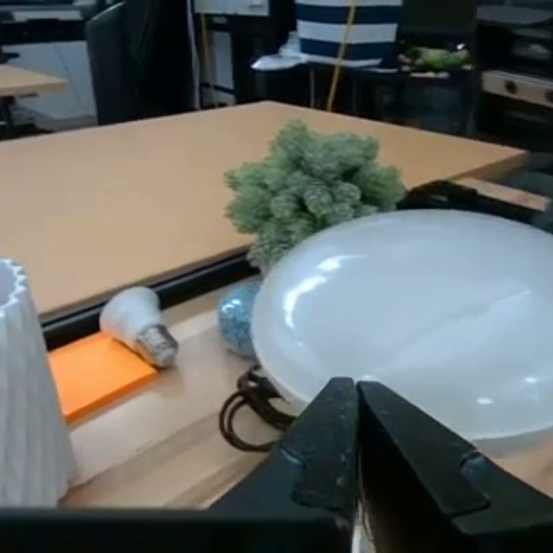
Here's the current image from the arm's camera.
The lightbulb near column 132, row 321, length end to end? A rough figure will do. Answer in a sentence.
At full length, the lightbulb near column 132, row 321 measures close to 61 mm.
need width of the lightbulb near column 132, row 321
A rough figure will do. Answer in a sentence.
Measured across, the lightbulb near column 132, row 321 comes to 37 mm.
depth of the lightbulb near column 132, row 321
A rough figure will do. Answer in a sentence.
The distance from the camera to the lightbulb near column 132, row 321 is 399 mm.
